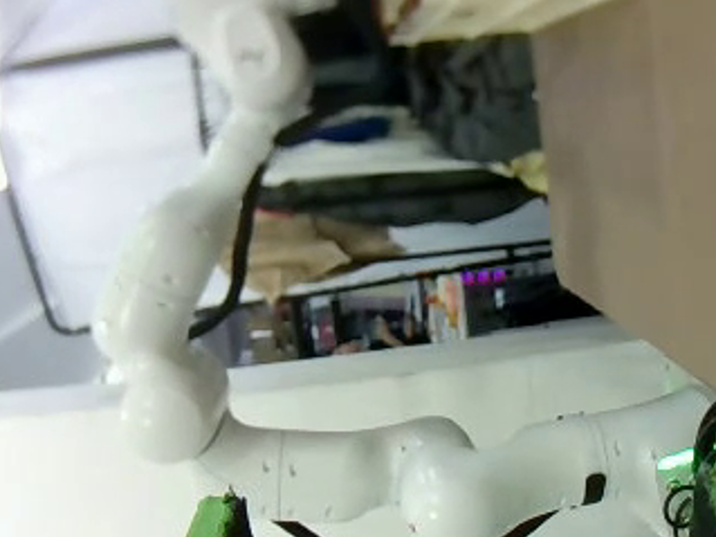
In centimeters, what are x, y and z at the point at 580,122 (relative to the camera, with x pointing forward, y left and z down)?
(90.1, -25.3, -16.8)

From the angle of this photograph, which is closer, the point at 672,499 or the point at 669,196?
the point at 669,196

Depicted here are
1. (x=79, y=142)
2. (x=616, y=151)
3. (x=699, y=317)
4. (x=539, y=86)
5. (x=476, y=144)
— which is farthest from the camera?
(x=79, y=142)

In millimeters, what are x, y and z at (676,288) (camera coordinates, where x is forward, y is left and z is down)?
(668, -274, 18)

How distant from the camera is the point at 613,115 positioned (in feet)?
2.52

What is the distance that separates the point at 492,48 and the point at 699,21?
1114 mm

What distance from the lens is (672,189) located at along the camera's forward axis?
2.131 feet

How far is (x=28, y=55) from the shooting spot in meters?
2.24

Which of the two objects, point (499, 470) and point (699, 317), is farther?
point (499, 470)

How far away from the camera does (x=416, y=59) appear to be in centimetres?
177.4

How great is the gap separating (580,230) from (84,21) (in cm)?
194.6

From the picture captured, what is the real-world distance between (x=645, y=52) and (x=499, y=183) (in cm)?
108.4

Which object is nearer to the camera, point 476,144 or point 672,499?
point 672,499

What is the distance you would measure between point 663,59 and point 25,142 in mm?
1998

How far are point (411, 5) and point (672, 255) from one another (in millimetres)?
315

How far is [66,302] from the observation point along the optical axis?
2272 mm

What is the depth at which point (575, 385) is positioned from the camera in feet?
5.36

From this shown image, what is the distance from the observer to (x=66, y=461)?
5.250ft

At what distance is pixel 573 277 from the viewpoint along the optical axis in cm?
101.2

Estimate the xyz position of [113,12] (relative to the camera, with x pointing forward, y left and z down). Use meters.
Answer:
(2.416, 0.782, -0.793)

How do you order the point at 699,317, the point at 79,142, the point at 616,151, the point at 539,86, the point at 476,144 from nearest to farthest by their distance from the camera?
the point at 699,317, the point at 616,151, the point at 539,86, the point at 476,144, the point at 79,142

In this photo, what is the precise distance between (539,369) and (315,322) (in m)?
1.07

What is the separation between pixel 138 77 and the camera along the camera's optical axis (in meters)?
2.19
